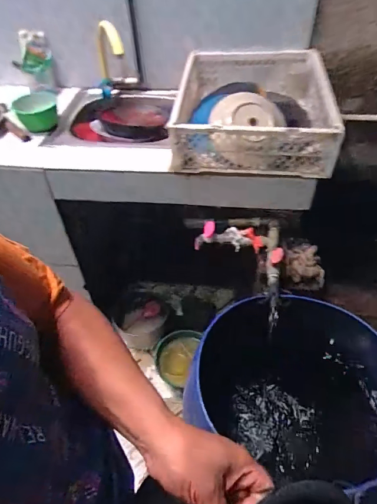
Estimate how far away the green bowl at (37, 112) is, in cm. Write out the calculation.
Opposite edges: (12, 110), (57, 110)
Real size ≈ 13.5 cm
Size in the image = 57 - 12 = 45 px
Focal length ≈ 370 px
Depth = focal length · real size / size in the image = 370 · 13.5 / 45 = 111.0 cm
